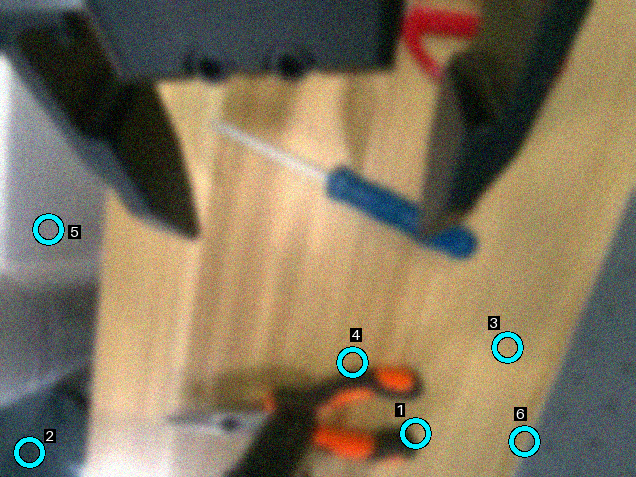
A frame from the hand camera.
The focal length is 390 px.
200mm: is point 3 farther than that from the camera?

Yes.

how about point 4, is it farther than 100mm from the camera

Yes.

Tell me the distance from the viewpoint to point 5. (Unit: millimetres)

Around 799mm.

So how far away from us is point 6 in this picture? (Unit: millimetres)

Around 262mm.

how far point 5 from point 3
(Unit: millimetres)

Around 878mm.

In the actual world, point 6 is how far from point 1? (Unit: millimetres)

Around 73mm.

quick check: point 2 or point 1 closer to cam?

Point 1.

